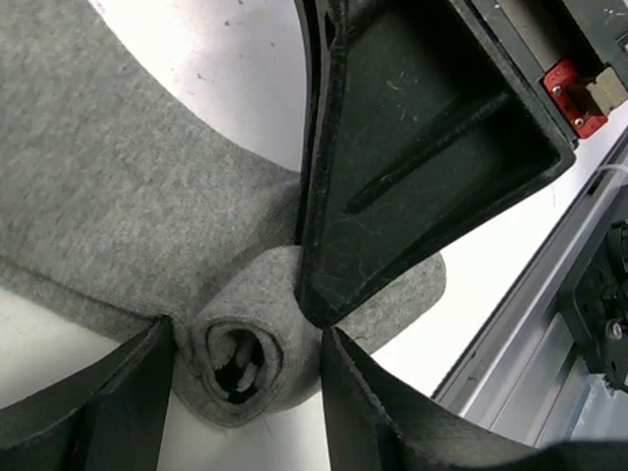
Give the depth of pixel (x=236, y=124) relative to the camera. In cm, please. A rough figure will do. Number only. 20
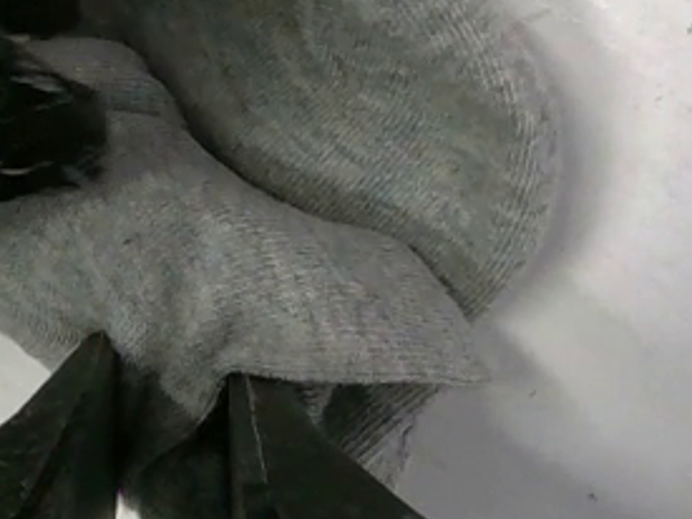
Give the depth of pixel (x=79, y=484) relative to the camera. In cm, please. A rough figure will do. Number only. 9
